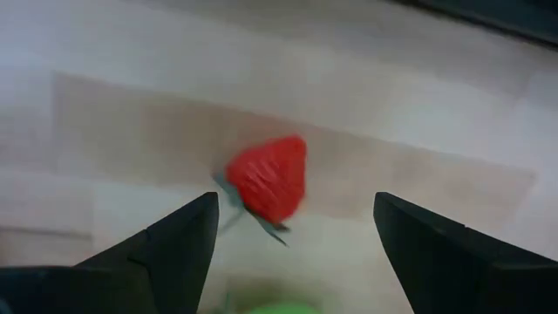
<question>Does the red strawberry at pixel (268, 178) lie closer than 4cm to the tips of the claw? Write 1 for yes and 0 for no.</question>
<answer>1</answer>
